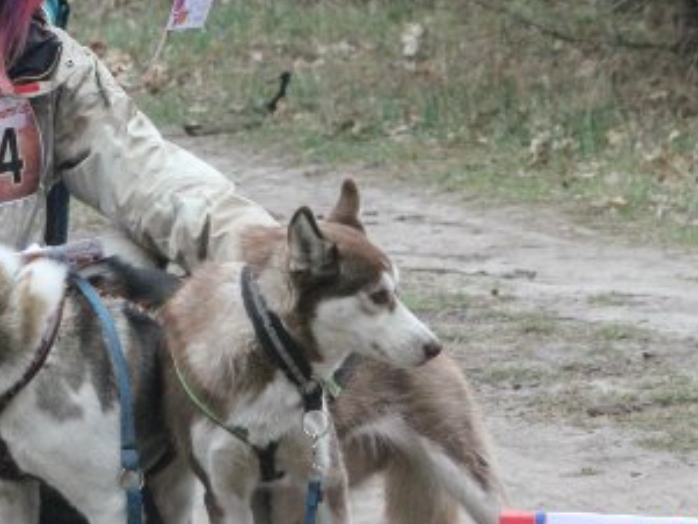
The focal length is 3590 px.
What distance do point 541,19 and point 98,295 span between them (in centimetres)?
1357

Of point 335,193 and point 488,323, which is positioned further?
point 335,193

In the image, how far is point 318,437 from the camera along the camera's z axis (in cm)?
694

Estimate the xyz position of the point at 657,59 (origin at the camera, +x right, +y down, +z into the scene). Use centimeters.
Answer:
(177, -117, 2065)

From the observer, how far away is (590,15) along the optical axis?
20.0 m

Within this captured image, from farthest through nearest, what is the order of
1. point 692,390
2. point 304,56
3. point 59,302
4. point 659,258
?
point 304,56, point 659,258, point 692,390, point 59,302

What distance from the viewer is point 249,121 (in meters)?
21.2

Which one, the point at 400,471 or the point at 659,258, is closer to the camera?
the point at 400,471

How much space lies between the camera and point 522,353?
12446mm

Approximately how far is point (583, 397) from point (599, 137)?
776cm

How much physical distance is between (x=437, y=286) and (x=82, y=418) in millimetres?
7633

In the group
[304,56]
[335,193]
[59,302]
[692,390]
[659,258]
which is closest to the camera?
[59,302]

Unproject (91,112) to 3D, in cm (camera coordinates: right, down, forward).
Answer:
(-56, -32, 777)

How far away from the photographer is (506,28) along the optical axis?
21791 mm

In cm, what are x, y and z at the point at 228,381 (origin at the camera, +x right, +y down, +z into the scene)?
(-23, 23, 688)

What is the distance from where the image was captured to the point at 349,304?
6.82 meters

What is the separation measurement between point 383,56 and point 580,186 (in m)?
5.93

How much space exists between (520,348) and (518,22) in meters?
8.54

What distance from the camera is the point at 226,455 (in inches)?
272

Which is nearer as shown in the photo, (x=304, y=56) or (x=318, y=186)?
(x=318, y=186)

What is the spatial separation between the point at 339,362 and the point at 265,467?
0.86 feet

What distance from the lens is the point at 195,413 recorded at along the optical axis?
697cm

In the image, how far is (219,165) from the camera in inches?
760
